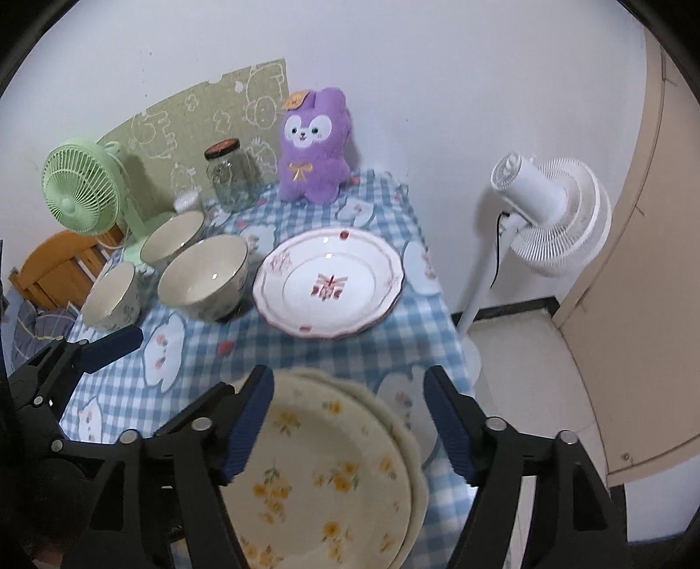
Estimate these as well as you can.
- farther from lens, pixel (431, 228) or pixel (276, 318): pixel (431, 228)
- pixel (389, 120) vs pixel (382, 255) farther: pixel (389, 120)
- pixel (338, 505) depth from viewpoint (metres): 0.17
- estimated depth of pixel (327, 118) (metres): 0.38
- pixel (250, 481) distance from lens (metres): 0.18
- measured distance pixel (338, 505) to pixel (276, 318) (metres): 0.19
